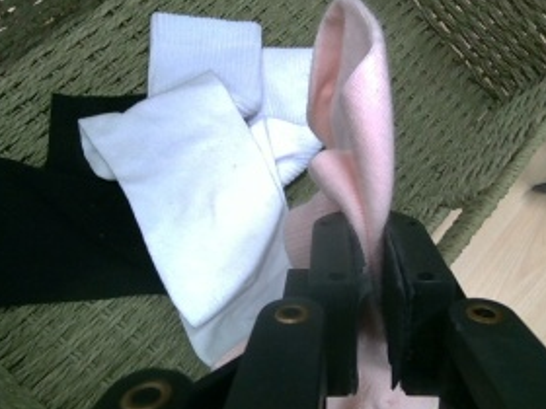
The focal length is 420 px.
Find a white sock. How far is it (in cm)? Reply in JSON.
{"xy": [182, 154], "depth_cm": 24.4}
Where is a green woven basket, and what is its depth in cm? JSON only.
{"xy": [498, 49], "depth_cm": 31.6}
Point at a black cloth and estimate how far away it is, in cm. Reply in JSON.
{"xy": [26, 236], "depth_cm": 22.6}
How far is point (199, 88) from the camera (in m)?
0.250
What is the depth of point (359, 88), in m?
0.089
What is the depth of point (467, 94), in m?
0.346
